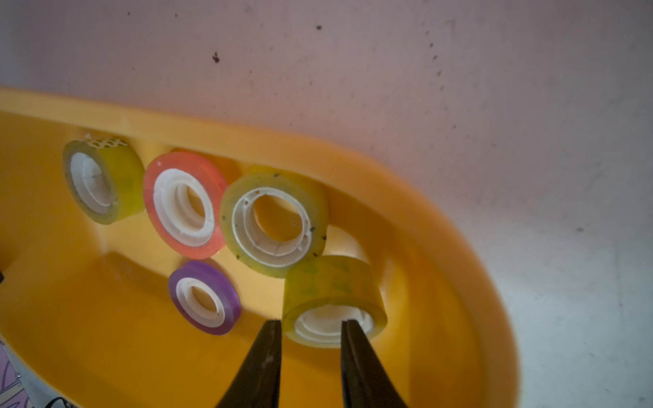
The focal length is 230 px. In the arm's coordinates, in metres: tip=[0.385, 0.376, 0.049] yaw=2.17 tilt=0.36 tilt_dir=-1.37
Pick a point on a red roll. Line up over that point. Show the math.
Red roll: at (178, 172)
Going straight down, the gripper lands at: (326, 316)
Offset right in the picture: about -0.082 m
Offset up in the picture: about 0.055 m
Picture right, in the arm's axes = (cos(yaw), sin(yaw)) = (cos(2.17), sin(2.17)) = (-0.564, 0.826)
Picture up, in the arm's axes = (-sin(yaw), cos(yaw)) = (-0.826, -0.564)
Move = offset right * picture right + offset up * picture up = -0.082 * (-0.564, 0.826) + 0.055 * (-0.826, -0.564) = (0.001, -0.099) m
Goal = tip + move = (0.385, 0.376) + (0.001, -0.099) = (0.386, 0.277) m
Distance to move = sqrt(0.001^2 + (-0.099)^2) = 0.099 m
Lined up before moving (within 0.02 m)? 0.099 >= 0.02, so no
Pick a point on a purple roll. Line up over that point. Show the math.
Purple roll: at (198, 275)
Going straight down, the gripper lands at: (326, 316)
Offset right in the picture: about -0.093 m
Offset up in the picture: about -0.013 m, after correcting for the viewing angle (in raw pixels, the point is above the landing spot)
Picture right, in the arm's axes = (cos(yaw), sin(yaw)) = (cos(2.17), sin(2.17)) = (-0.564, 0.826)
Picture up, in the arm's axes = (-sin(yaw), cos(yaw)) = (-0.826, -0.564)
Move = offset right * picture right + offset up * picture up = -0.093 * (-0.564, 0.826) + (-0.013) * (-0.826, -0.564) = (0.063, -0.069) m
Goal = tip + move = (0.385, 0.376) + (0.063, -0.069) = (0.448, 0.307) m
Distance to move = sqrt(0.063^2 + (-0.069)^2) = 0.093 m
Lined up before moving (within 0.02 m)? 0.093 >= 0.02, so no
